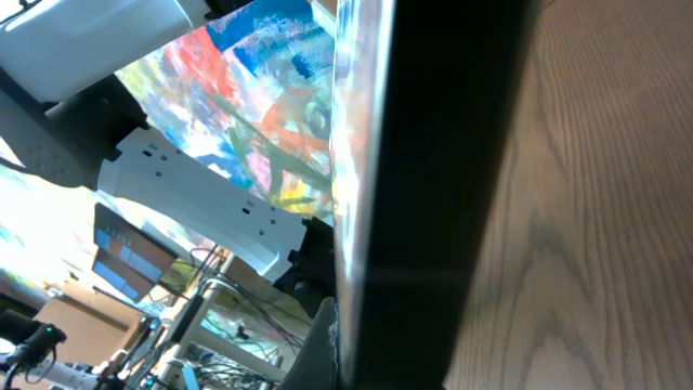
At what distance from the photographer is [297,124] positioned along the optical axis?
1018 millimetres

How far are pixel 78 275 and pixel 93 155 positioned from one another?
3457mm

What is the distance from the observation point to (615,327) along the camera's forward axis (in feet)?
0.81

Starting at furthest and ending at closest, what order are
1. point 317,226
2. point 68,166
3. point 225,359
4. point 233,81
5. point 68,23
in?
point 225,359 > point 233,81 > point 317,226 > point 68,166 > point 68,23

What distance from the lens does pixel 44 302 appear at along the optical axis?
3.75 m

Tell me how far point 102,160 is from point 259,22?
65.2 centimetres

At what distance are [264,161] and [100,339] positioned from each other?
359.0cm

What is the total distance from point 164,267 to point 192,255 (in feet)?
0.54

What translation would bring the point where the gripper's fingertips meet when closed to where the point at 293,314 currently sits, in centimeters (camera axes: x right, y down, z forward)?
(-23.5, 54.7, 158.3)

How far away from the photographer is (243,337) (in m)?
2.64

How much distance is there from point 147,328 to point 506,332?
2423mm

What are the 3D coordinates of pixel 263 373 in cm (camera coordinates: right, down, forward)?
(-33.8, 76.4, 148.3)

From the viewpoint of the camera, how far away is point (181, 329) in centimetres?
135.5

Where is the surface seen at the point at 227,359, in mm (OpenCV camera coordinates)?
(-484, 697, 1466)

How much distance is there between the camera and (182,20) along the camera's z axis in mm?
219

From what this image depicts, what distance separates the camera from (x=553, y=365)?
0.26 meters

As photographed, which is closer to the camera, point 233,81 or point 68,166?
point 68,166

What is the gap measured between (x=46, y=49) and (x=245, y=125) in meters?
0.85

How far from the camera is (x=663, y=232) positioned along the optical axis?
25.9 cm

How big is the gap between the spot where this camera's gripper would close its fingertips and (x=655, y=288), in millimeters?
265

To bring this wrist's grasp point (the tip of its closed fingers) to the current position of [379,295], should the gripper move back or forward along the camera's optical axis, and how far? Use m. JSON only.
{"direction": "back", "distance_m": 0.043}

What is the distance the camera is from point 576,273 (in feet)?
0.96

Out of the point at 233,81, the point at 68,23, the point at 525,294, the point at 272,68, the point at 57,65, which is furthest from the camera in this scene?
the point at 233,81

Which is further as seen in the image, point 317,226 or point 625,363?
point 317,226

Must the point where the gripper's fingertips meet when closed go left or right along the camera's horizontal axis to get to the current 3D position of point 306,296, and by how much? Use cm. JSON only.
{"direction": "left", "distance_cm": 3.6}

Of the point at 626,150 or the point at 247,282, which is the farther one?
the point at 247,282

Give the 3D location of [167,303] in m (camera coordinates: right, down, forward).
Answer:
(-1.206, 0.759, 2.394)
